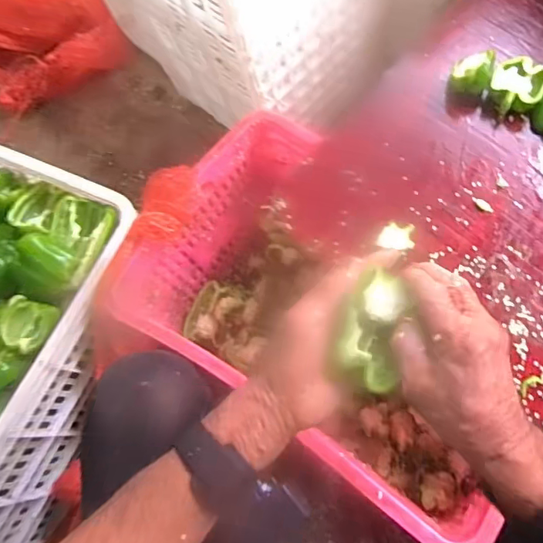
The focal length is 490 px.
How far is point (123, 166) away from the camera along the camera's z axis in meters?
1.061

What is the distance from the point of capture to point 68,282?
0.689 meters

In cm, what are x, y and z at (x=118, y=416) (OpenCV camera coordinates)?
(-11.2, 10.6, 41.6)

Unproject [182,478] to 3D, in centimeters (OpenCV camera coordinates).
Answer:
(-5.7, 13.7, 37.0)

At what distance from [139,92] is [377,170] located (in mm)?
679

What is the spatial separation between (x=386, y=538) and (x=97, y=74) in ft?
3.471

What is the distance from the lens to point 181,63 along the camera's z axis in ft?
2.875

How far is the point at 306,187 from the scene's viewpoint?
0.648 meters

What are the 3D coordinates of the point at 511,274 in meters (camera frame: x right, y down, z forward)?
(0.294, 0.003, 0.565)

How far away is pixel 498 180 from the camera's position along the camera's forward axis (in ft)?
1.969

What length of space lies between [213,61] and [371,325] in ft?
1.744

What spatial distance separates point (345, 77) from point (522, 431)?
2.341ft

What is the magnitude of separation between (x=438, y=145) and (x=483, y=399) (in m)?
0.401

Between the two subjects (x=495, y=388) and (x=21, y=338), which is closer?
(x=495, y=388)

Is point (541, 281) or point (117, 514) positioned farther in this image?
point (541, 281)

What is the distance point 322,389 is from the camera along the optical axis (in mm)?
388

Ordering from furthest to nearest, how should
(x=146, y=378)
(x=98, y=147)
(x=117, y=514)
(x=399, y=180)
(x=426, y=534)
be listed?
(x=98, y=147), (x=399, y=180), (x=426, y=534), (x=146, y=378), (x=117, y=514)

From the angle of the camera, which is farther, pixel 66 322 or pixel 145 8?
pixel 145 8

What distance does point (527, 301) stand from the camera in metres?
0.552

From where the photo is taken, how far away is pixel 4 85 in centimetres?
111.3

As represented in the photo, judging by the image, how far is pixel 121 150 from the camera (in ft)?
3.495

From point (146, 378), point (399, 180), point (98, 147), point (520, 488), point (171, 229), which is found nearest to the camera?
point (520, 488)

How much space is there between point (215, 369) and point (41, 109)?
792 mm
